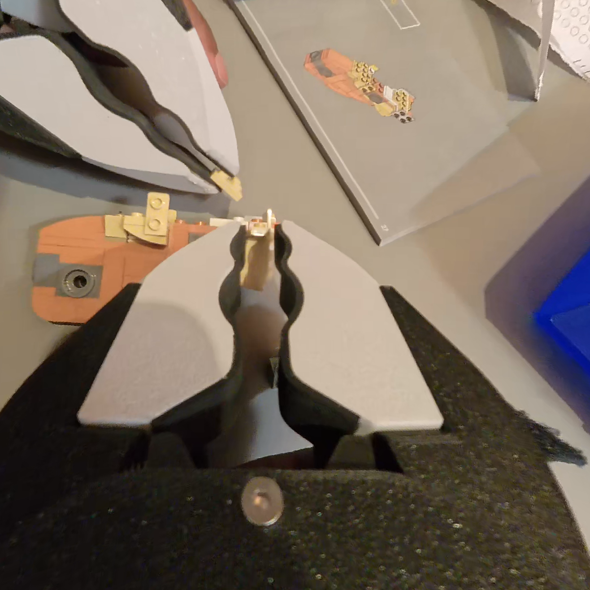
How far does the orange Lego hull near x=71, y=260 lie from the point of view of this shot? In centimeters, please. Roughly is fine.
13 centimeters.
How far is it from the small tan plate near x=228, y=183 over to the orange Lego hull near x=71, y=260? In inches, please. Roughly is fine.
3 inches.
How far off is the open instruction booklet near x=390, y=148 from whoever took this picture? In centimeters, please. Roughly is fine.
21 centimeters.
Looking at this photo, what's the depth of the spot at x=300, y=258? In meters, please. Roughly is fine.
0.11 meters.
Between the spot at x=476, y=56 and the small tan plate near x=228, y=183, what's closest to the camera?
The small tan plate near x=228, y=183.
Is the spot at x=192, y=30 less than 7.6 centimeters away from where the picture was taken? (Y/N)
N.
